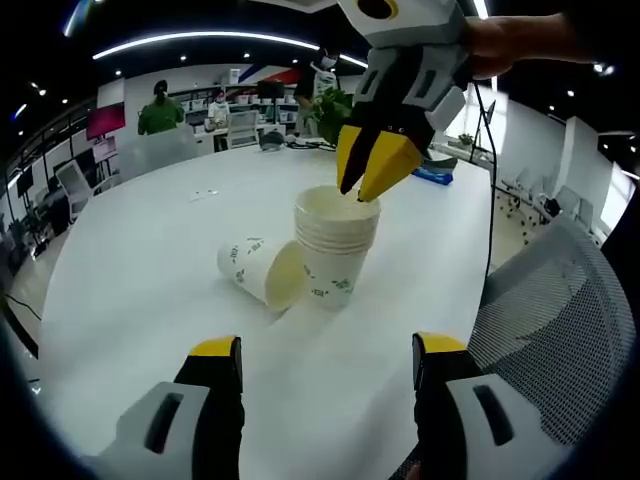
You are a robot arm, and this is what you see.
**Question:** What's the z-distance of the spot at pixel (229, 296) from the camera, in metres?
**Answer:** 0.223 m

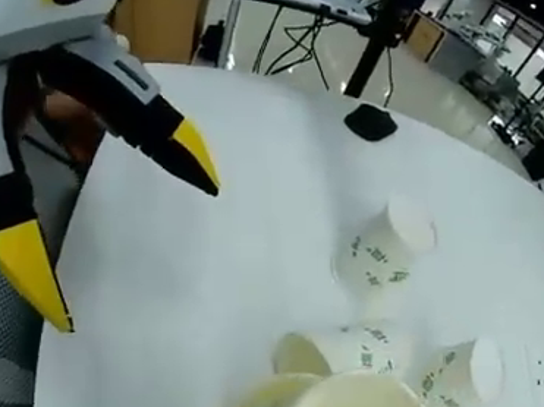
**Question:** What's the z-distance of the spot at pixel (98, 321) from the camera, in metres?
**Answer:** 0.191 m

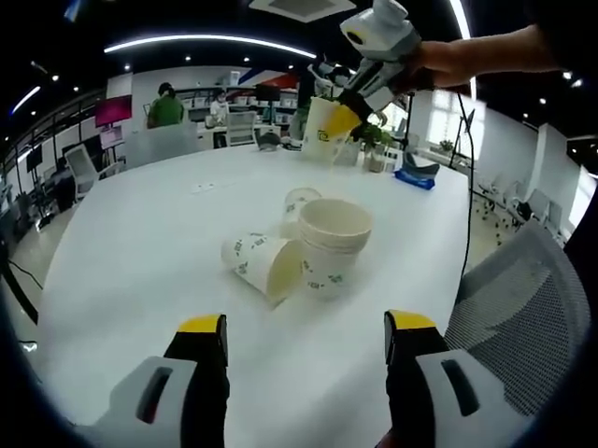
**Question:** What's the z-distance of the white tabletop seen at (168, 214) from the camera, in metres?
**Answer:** 0.361 m

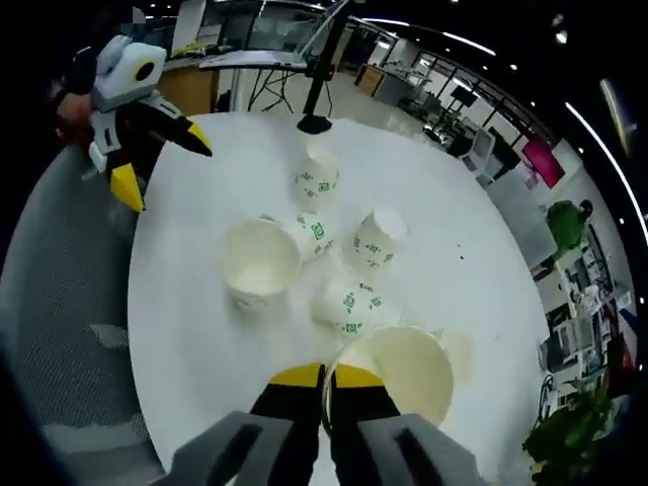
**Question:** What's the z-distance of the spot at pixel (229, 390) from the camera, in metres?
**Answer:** 0.173 m

